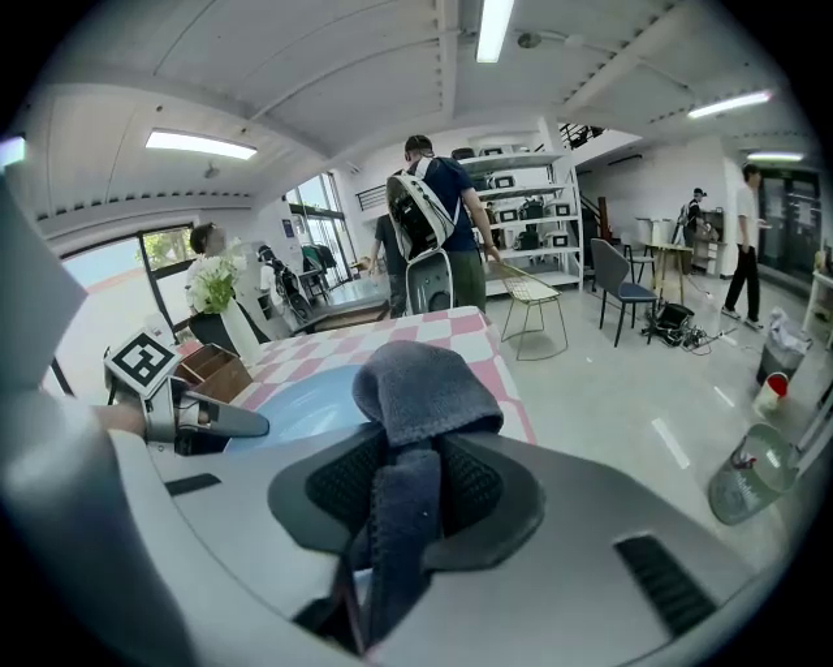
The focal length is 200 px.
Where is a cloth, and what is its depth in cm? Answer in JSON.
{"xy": [417, 391], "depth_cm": 9.1}
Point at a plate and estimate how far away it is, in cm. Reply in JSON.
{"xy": [306, 397], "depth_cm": 24.1}
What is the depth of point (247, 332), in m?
0.49
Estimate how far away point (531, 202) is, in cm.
204.5
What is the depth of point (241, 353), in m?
0.49
